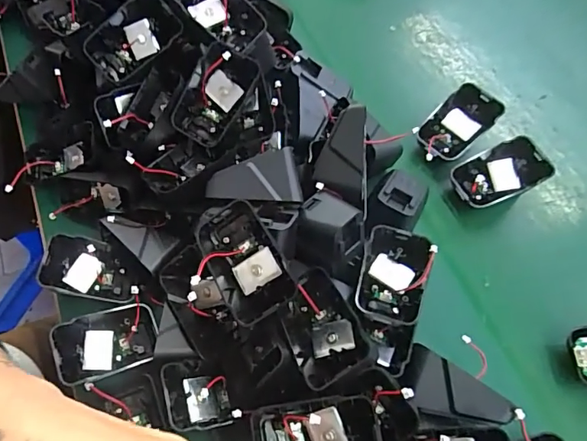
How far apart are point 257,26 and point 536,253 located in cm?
29.8

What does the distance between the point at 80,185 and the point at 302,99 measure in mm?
200

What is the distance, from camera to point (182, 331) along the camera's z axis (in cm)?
30.0

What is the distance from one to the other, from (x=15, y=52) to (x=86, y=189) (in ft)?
0.81

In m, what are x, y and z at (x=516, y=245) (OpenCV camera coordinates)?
(0.186, 0.022, 0.425)

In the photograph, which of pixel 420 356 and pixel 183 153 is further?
pixel 183 153

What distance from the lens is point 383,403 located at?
288 millimetres

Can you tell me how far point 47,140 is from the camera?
37.8 centimetres

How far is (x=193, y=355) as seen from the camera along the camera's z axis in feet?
0.98

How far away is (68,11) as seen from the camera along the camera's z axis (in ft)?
1.35

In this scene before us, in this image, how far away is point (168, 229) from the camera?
35.3 centimetres

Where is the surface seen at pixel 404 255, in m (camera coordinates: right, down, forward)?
(0.078, 0.026, 0.349)

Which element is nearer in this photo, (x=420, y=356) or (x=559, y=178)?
(x=420, y=356)

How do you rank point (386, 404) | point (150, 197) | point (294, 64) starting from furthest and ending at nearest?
point (294, 64) → point (150, 197) → point (386, 404)

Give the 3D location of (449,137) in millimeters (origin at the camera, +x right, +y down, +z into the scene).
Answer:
(135, -72, 439)

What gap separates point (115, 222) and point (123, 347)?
0.300 feet

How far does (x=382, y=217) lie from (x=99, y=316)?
0.22 metres

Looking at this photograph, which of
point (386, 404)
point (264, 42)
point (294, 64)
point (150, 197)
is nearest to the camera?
point (386, 404)

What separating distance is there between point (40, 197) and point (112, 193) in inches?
2.59

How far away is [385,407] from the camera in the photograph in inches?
11.32

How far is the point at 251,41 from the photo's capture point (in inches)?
14.28

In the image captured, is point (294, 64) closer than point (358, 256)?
No

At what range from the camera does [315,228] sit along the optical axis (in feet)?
1.07
